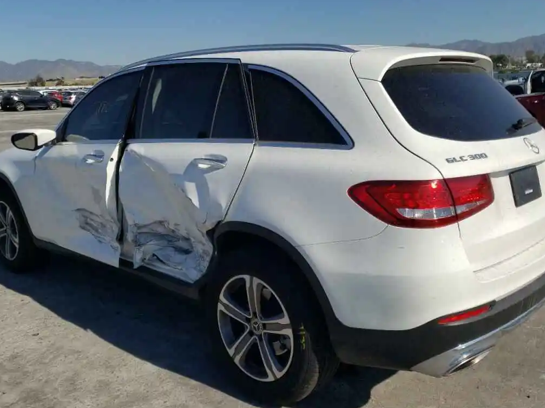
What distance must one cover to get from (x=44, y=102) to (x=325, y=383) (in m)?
43.1

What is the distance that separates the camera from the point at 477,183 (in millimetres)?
2427

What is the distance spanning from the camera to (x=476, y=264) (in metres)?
2.41

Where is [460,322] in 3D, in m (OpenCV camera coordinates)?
(0.80, 0.51, 2.37)

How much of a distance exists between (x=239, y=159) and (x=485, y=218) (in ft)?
4.11

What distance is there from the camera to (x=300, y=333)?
2679mm

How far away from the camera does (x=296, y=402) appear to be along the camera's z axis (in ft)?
9.56

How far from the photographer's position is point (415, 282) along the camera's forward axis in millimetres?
2314

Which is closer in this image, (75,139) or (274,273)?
(274,273)

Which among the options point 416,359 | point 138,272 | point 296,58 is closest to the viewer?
point 416,359

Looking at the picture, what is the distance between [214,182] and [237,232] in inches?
12.1

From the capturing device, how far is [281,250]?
2710 millimetres

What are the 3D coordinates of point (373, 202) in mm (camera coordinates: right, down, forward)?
(433, -7, 2387)

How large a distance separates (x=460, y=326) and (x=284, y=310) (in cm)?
82

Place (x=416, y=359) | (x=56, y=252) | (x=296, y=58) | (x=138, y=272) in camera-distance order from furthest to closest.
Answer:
(x=56, y=252) > (x=138, y=272) > (x=296, y=58) > (x=416, y=359)

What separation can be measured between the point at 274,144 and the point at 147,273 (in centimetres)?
133

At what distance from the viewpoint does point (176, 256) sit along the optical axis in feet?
11.6

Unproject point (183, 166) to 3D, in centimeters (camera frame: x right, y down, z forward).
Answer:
(-51, -22, 322)

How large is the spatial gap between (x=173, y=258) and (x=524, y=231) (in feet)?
6.67

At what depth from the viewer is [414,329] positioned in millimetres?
2368

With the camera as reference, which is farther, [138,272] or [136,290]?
[136,290]

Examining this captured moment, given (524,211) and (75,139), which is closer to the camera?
(524,211)

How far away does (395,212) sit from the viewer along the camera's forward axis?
2344 millimetres
